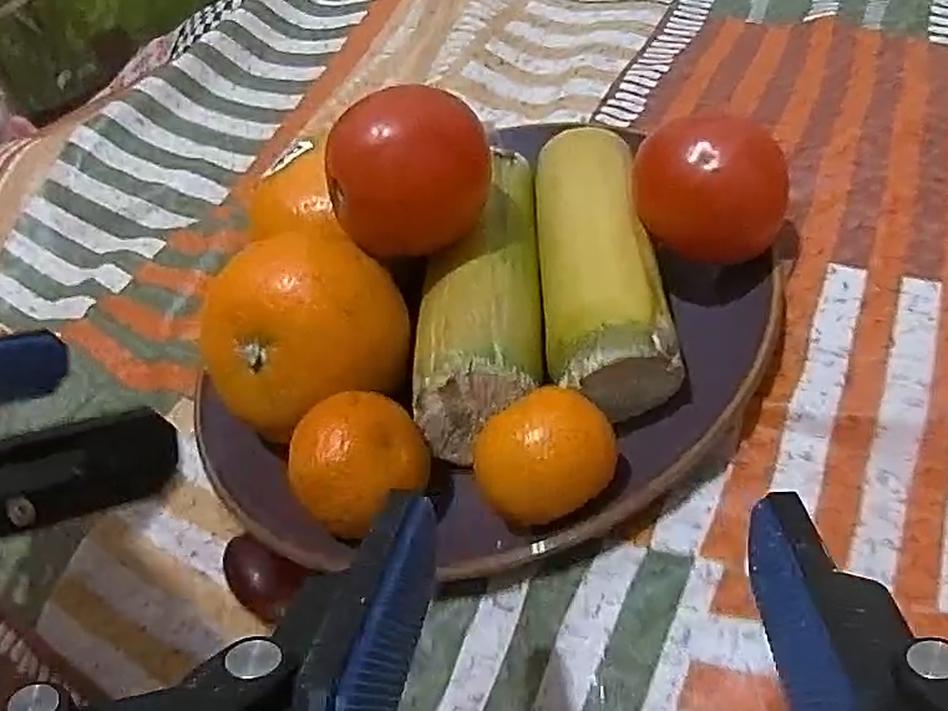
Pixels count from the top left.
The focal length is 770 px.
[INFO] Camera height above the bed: 6.7 inches
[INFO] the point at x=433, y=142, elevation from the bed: 2.5 inches
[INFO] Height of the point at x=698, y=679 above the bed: 0.0 inches
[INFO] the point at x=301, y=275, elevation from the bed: 1.9 inches
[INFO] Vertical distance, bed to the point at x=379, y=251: 1.5 inches
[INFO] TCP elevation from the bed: 2.0 inches
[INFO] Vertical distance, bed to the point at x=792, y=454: 0.0 inches
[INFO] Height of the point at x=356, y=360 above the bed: 1.2 inches
